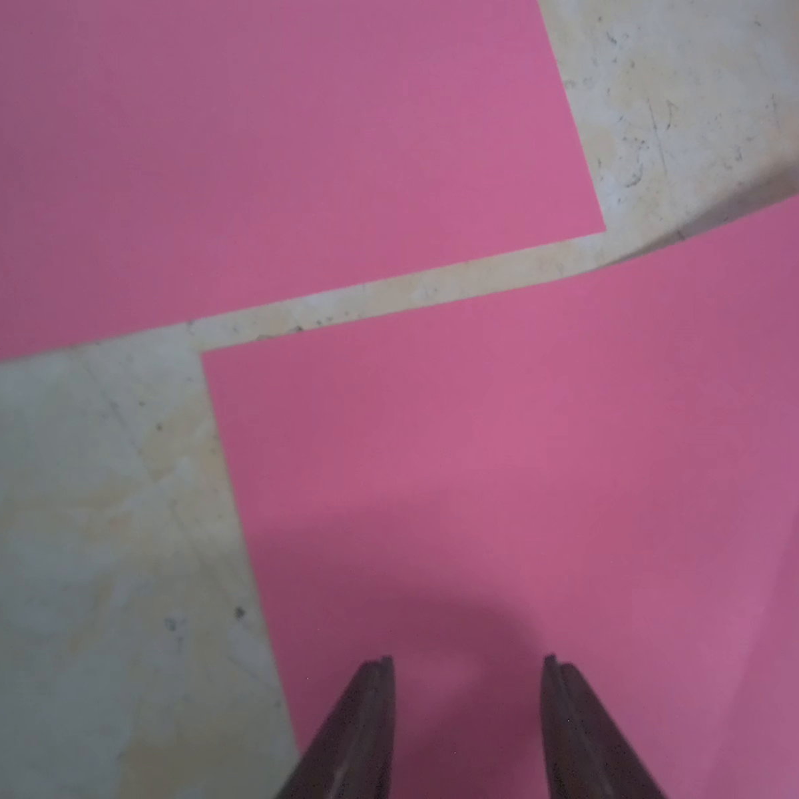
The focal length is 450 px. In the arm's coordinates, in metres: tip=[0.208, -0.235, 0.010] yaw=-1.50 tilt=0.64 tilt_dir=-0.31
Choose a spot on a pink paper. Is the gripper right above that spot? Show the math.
Pink paper: at (78, 170)
Where the gripper would land: (449, 666)
Gap right in the picture ~ -0.076 m
Gap up in the picture ~ 0.094 m
Picture right, in the arm's axes = (cos(yaw), sin(yaw)) = (cos(-1.50), sin(-1.50)) = (0.071, -0.997)
Picture up, in the arm's axes = (-sin(yaw), cos(yaw)) = (0.997, 0.071)
Move = gap right * picture right + gap up * picture up = -0.076 * (0.071, -0.997) + 0.094 * (0.997, 0.071) = (0.088, 0.082) m
New position = tip + move = (0.208, -0.235) + (0.088, 0.082) = (0.296, -0.153) m
Distance to move = sqrt(0.088**2 + 0.082**2) = 0.120 m
Lined up (within 0.02 m)? 0.120 >= 0.02, so no
